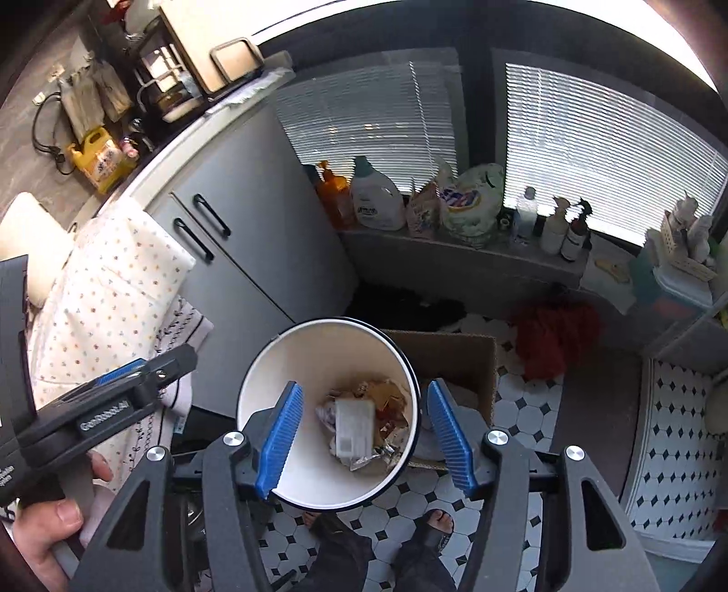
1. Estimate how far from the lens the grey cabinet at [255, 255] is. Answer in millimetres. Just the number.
611
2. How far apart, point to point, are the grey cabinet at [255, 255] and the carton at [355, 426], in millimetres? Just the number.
434
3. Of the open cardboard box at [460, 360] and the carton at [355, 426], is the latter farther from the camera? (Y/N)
N
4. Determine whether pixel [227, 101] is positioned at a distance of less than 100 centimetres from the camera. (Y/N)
Y
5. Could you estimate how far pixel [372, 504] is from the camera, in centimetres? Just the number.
80
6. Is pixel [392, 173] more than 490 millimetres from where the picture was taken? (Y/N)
Y
